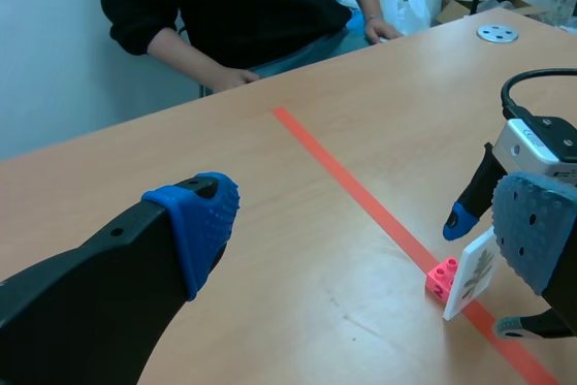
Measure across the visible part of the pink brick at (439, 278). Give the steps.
True size ≈ 3.4 cm
Edge pixels: (435, 294), (446, 258)
Size in the image = √((446 - 435)² + (294 - 258)²) = 38 px
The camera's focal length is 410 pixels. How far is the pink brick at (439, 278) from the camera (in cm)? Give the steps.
Distance = focal length × true size / size in the image = 410 × 3.4 / 38 = 36.7 cm
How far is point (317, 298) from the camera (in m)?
0.36
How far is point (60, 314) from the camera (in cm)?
6.7
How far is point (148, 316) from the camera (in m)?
0.09
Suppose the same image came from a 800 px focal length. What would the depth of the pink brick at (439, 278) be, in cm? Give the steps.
Distance = focal length × true size / size in the image = 800 × 3.4 / 38 = 71.6 cm
